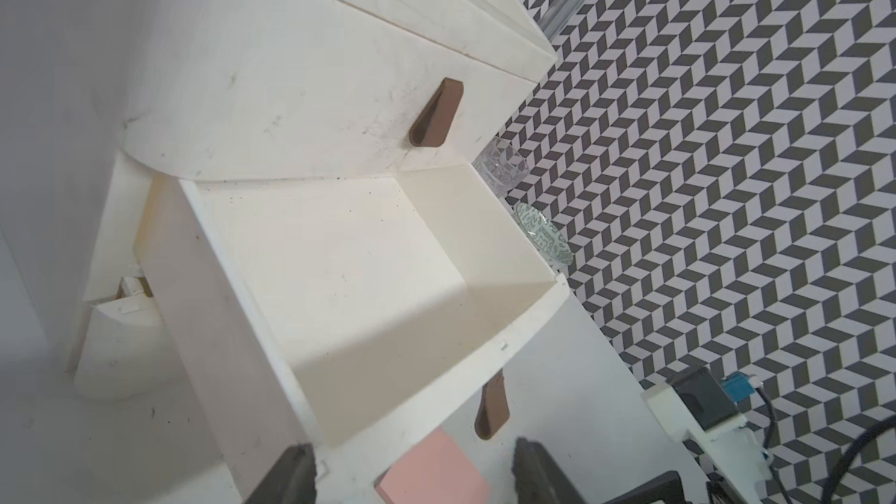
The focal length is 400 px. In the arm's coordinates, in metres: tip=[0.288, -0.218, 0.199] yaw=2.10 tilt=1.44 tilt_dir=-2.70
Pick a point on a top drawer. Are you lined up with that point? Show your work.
Top drawer: pixel (318, 98)
Where the gripper would land if lowered vertically: (340, 499)
Gap right in the image ≈ -0.048 m
Gap up in the image ≈ 0.110 m
Image right, in the arm's axes = (cos(yaw), sin(yaw)) = (cos(2.10), sin(2.10)) = (-0.505, 0.863)
Image up, in the arm's axes = (-sin(yaw), cos(yaw)) = (-0.863, -0.505)
Move = gap right × image right + gap up × image up = -0.048 × (-0.505, 0.863) + 0.110 × (-0.863, -0.505) = (-0.071, -0.097) m
Goal = tip + move = (0.288, -0.218) + (-0.071, -0.097) = (0.217, -0.315) m
Distance to move = √((-0.071)² + (-0.097)²) = 0.120 m
Lined up (within 0.02 m)? 0.120 ≥ 0.02, so no
